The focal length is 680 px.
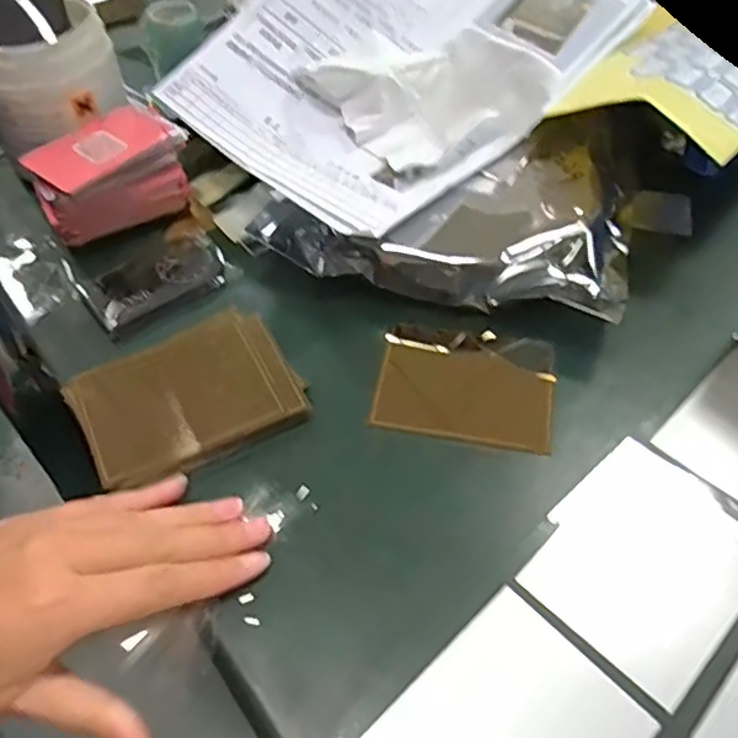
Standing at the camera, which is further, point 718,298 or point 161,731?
point 161,731

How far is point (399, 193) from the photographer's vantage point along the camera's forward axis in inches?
16.42

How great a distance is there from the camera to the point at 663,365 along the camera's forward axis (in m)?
0.410

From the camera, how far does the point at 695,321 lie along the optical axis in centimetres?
42.3

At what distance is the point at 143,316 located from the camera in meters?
0.415

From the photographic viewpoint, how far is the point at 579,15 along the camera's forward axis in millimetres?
473

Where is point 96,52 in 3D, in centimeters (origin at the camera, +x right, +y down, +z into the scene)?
(-18.2, -21.1, 45.6)

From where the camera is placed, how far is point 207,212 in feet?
1.578

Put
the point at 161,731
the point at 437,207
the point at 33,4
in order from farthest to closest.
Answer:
the point at 161,731 > the point at 33,4 > the point at 437,207

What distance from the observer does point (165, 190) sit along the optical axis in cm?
45.7

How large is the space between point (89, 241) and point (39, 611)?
268 millimetres

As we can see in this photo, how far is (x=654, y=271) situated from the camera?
444mm

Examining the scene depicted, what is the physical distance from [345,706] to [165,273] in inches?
10.98

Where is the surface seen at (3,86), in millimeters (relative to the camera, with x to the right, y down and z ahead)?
(-238, -183, 444)

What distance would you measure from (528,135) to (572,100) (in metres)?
0.034

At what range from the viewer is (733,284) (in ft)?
1.453

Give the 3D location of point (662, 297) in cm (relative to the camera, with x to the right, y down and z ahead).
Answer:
(18.5, -4.5, 43.1)

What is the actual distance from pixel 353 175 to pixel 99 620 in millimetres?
287

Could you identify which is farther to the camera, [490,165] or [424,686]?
[490,165]

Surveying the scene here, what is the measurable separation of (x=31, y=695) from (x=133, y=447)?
4.74 inches

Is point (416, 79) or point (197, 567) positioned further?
point (416, 79)

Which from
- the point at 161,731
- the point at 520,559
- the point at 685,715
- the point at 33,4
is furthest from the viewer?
the point at 161,731

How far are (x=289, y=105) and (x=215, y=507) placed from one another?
0.281 m
